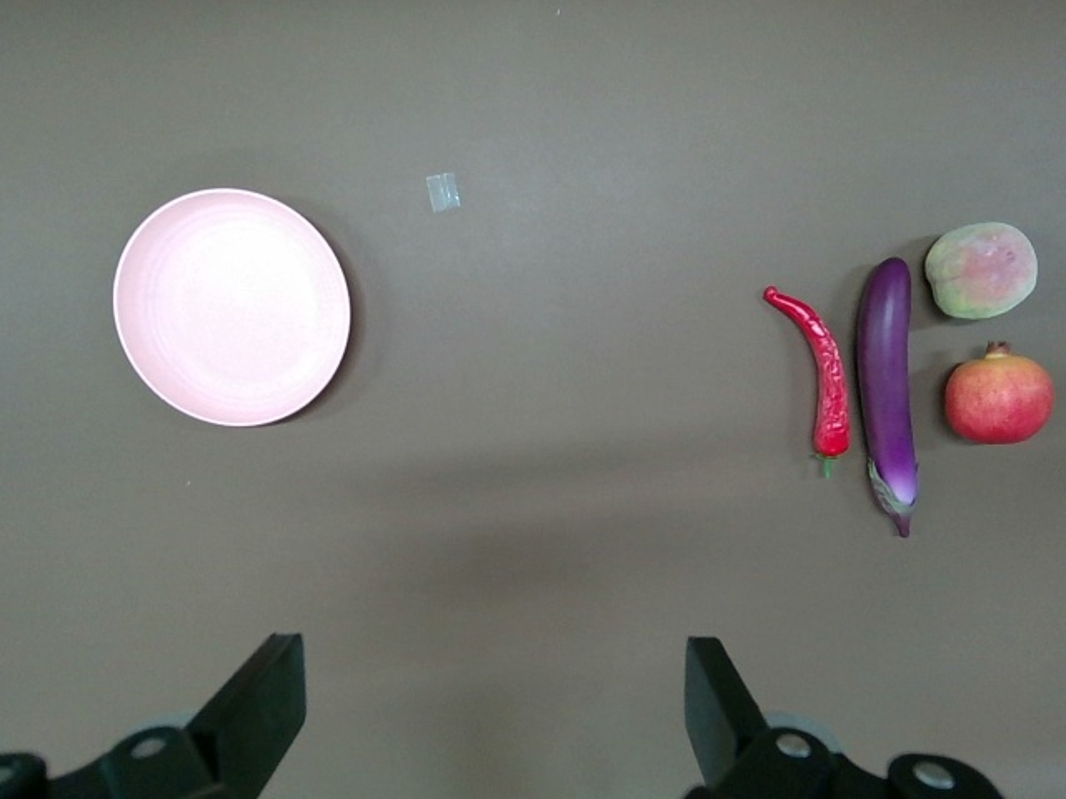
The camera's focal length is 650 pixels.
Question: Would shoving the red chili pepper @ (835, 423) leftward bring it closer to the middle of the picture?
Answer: Yes.

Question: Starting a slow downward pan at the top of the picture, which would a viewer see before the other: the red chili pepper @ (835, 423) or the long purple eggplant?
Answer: The long purple eggplant.

